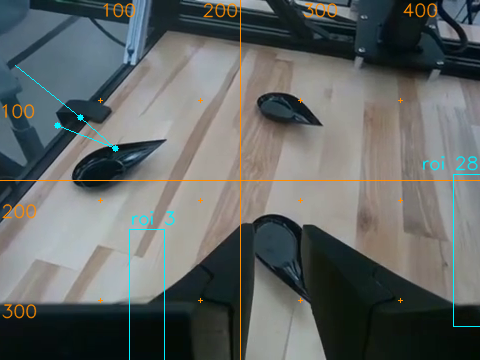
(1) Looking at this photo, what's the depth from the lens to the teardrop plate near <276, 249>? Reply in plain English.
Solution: Roughly 27.7 centimetres.
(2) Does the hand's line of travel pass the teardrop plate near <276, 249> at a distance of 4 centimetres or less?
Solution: no
